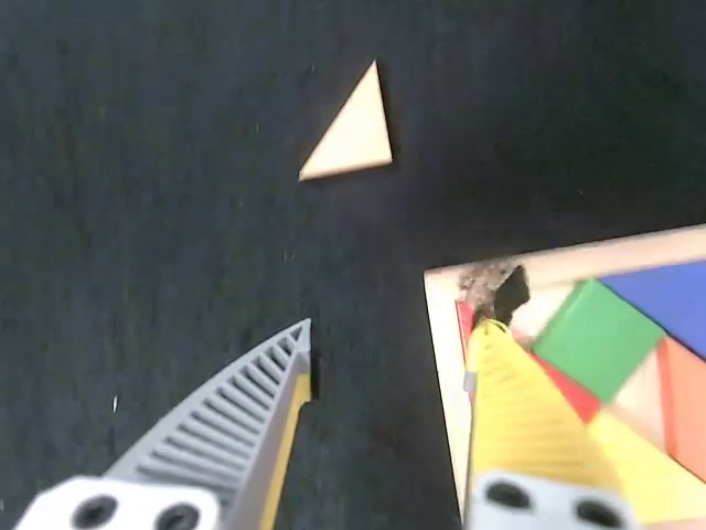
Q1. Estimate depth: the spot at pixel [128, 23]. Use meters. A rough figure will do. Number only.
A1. 0.18

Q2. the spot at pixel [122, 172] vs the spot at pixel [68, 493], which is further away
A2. spot at pixel [122, 172]

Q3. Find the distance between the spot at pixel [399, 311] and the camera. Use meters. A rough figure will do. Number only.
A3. 0.19

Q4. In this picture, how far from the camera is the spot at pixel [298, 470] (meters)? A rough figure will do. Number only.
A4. 0.20

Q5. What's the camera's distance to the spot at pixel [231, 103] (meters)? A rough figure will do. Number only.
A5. 0.18

